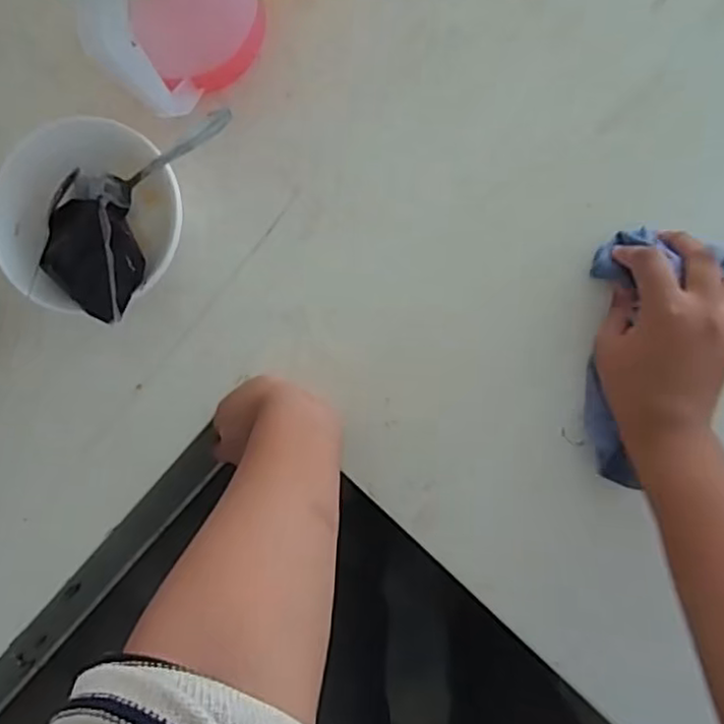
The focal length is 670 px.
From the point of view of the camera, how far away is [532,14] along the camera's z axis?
50.8 centimetres

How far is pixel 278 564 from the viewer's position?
1.121ft

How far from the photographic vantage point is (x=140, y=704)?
253 millimetres

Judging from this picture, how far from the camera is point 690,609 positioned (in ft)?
1.37

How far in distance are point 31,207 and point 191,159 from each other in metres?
0.13

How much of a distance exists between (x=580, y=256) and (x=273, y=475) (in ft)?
0.94

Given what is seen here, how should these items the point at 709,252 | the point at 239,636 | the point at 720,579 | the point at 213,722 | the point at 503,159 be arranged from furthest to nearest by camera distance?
the point at 503,159 > the point at 709,252 > the point at 720,579 > the point at 239,636 > the point at 213,722

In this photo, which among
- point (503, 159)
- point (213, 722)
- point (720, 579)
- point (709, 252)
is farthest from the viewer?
point (503, 159)

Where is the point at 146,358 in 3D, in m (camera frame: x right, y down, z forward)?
(-0.177, -0.004, 0.532)

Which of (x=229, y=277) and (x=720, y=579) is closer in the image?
(x=720, y=579)

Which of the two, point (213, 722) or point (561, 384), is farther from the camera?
point (561, 384)

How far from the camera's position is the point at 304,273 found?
20.52 inches

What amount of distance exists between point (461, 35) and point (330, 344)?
259mm

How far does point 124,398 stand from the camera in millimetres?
534

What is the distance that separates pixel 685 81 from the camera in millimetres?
510

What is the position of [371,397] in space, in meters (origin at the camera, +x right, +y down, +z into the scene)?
(0.005, 0.025, 0.521)

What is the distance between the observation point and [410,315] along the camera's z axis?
0.53m

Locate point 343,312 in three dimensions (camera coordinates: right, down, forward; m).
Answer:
(-0.017, -0.040, 0.521)

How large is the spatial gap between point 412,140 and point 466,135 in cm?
4.2

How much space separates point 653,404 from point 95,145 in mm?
443

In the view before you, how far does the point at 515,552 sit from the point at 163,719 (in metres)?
0.34

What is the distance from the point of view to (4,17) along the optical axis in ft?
1.74

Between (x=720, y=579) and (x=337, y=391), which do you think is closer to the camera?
(x=720, y=579)
